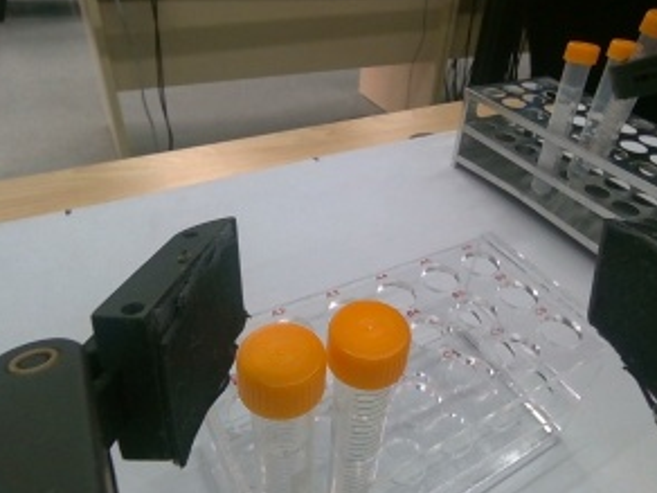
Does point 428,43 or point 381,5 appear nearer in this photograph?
point 381,5

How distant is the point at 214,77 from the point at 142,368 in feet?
5.169

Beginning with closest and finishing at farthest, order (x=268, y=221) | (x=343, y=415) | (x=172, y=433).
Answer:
1. (x=172, y=433)
2. (x=343, y=415)
3. (x=268, y=221)

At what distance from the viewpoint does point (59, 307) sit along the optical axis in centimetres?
28.9

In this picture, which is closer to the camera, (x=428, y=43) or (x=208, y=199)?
(x=208, y=199)

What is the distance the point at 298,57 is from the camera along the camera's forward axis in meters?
1.575

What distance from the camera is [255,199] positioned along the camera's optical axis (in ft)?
1.267

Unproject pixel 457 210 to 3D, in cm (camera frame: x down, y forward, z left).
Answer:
(-2.9, 38.3, -10.4)

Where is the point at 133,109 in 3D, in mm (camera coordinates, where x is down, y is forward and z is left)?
(-479, 1748, 674)

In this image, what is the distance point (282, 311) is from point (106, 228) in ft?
0.682

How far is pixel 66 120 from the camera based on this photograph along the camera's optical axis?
6.751 ft

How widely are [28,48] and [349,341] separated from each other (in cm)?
330.4

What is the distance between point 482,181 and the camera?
0.419m

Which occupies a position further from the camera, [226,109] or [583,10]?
[226,109]

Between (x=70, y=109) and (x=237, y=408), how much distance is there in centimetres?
234.5

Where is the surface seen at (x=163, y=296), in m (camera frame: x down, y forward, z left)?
(0.007, 0.071, 0.023)

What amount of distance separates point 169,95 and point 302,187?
2.145 metres

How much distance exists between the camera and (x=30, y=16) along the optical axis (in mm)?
3285

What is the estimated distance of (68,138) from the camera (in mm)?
1938

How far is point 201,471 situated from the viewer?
216 mm

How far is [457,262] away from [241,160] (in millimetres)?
301

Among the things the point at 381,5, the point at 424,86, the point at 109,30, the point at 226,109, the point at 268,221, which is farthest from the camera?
the point at 226,109

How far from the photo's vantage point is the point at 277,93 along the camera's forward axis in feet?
7.890
